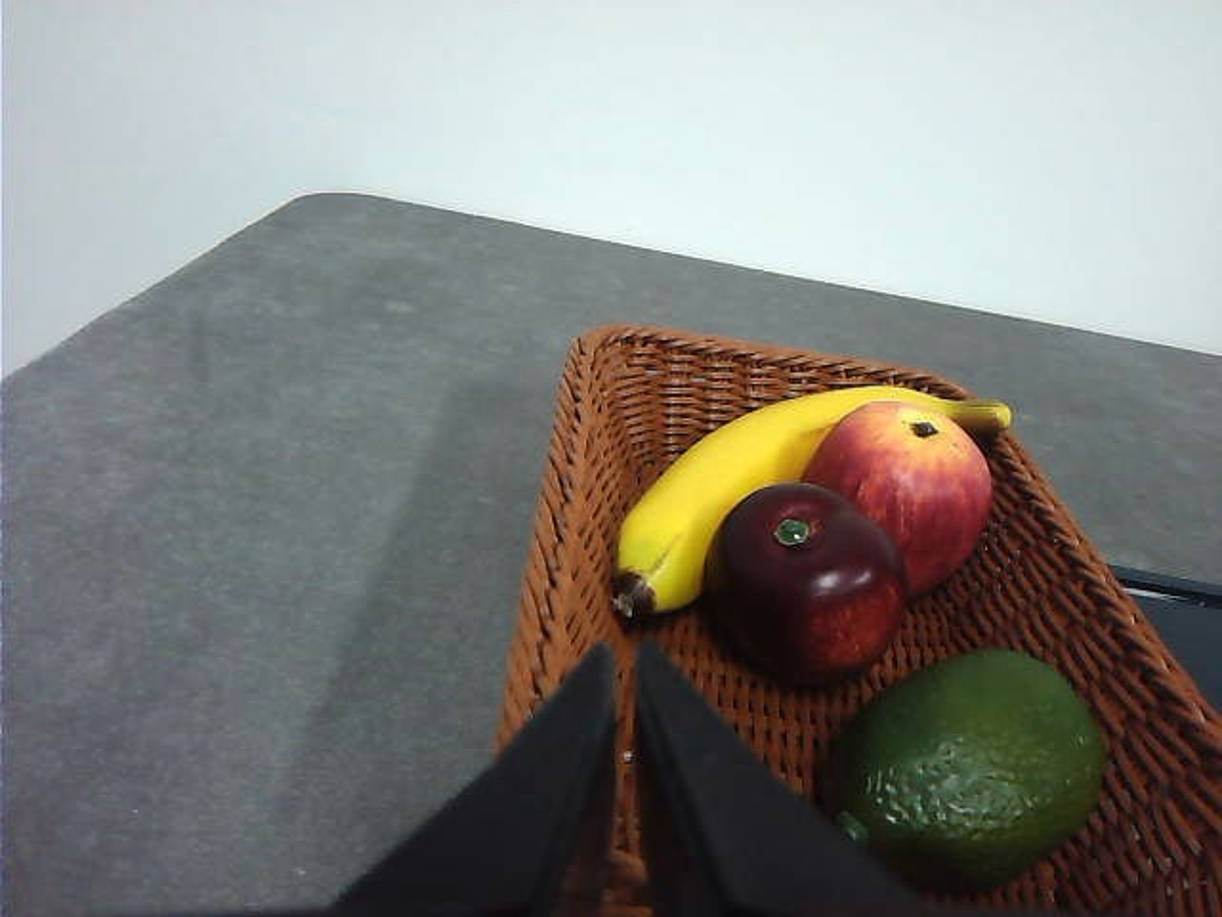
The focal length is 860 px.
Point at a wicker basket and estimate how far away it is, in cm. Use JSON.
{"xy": [573, 497], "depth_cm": 28.0}
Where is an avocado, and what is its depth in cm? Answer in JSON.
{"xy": [967, 767], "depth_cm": 22.0}
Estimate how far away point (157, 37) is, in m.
0.649
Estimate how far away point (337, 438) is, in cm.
39.8
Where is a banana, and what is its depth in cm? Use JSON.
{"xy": [737, 476], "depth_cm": 32.9}
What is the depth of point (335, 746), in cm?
25.7
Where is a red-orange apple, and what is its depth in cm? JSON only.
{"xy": [905, 488], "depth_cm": 31.5}
